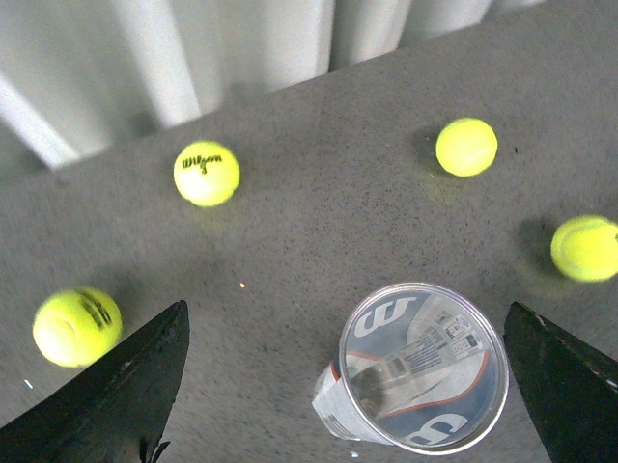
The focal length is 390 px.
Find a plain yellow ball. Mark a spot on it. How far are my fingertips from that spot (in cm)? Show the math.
Where the fingertips would meet: at (342, 318), depth ~ 10.2 cm
Plain yellow ball: at (466, 145), depth ~ 42.8 cm
Forward = object depth - fingertip depth = 42.8 - 10.2 = 32.6 cm
Right of the fingertips ~ 16.7 cm
Down from the fingertips ~ -12.4 cm
Straight-line distance = sqrt(forward**2 + right**2 + down**2) = sqrt(32.6**2 + 16.7**2 + (-12.4)**2) = 38.7 cm
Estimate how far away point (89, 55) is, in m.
0.384
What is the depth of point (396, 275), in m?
0.418
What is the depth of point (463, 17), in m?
0.578
